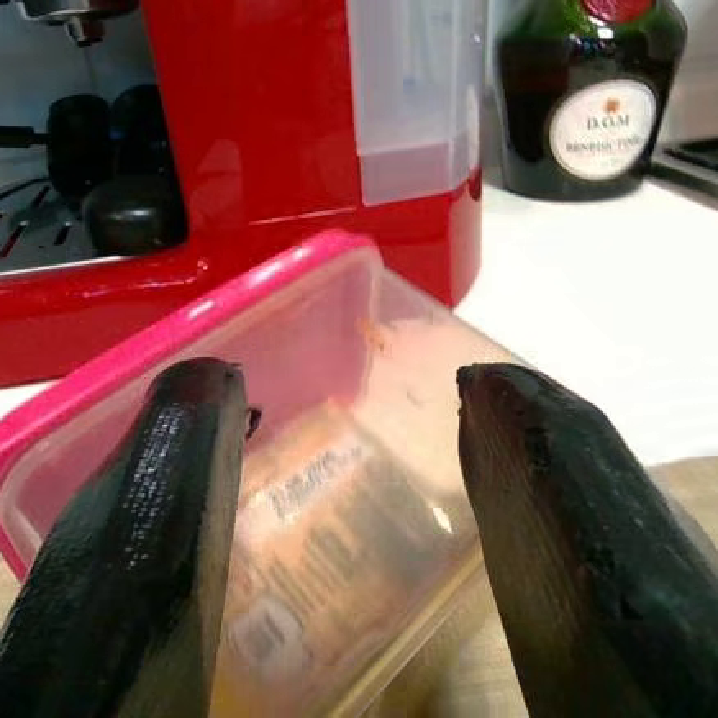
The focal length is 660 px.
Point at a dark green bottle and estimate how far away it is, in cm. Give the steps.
Position in the image: (590, 71)
Opposite edges: (494, 65), (677, 65)
Apparent size = 677 - 494 = 183 px
True size ~ 9.7 cm
Distance from the camera = focal length * true size / apparent size = 660 * 9.7 / 183 = 35.0 cm
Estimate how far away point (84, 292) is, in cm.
25.5
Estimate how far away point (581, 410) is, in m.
0.077
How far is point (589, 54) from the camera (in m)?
0.349
